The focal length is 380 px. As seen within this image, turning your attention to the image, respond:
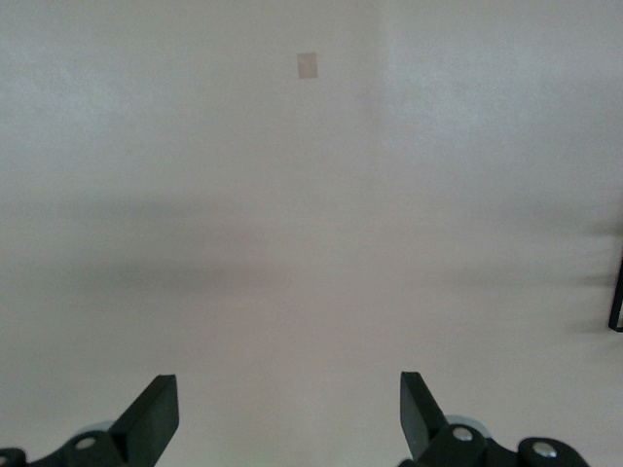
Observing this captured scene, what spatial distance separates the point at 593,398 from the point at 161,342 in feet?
2.23

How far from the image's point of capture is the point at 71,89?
46.1 cm

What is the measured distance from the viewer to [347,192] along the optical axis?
0.50 meters

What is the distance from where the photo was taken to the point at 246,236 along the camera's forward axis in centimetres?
51.4

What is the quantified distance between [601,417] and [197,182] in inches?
28.70

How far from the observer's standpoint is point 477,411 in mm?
597

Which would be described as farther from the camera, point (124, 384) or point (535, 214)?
point (124, 384)

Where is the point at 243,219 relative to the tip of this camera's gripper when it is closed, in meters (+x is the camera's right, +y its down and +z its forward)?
(-0.085, -0.087, 0.344)

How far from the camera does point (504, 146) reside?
1.634 feet

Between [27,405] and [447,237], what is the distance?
2.187 ft

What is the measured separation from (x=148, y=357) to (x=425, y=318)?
412mm

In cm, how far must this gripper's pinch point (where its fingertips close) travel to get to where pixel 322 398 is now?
45.6

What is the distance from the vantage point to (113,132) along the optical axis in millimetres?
475

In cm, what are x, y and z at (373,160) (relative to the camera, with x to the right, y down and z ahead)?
(7.7, -10.2, 49.6)

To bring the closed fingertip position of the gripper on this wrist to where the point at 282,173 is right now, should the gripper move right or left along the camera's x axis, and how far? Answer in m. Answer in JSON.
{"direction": "left", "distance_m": 0.031}

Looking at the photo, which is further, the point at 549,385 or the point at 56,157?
the point at 549,385

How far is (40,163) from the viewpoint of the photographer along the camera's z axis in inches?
18.91

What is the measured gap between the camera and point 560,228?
52.9cm

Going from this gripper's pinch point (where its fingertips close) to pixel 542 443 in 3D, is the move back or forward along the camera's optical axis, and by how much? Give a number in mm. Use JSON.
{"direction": "back", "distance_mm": 67}

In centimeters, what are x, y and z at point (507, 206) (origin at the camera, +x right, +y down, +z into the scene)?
(26.7, -4.3, 51.8)

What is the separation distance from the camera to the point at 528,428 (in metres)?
0.61

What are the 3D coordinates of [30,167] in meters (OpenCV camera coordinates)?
(-0.365, -0.090, 0.481)

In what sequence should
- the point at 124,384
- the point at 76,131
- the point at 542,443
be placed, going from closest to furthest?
the point at 542,443, the point at 76,131, the point at 124,384

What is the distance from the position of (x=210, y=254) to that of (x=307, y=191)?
15.8 centimetres

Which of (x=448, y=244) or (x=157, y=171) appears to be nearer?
(x=157, y=171)

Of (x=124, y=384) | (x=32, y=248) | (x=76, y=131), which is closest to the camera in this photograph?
(x=76, y=131)

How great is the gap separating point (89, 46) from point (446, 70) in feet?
1.44
